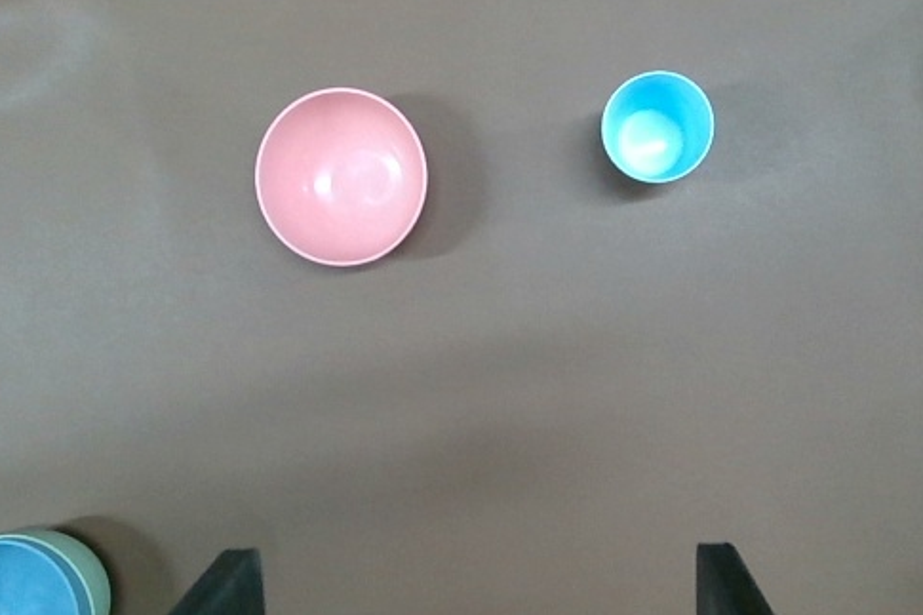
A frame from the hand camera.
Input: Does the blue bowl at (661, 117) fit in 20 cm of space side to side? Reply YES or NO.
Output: YES
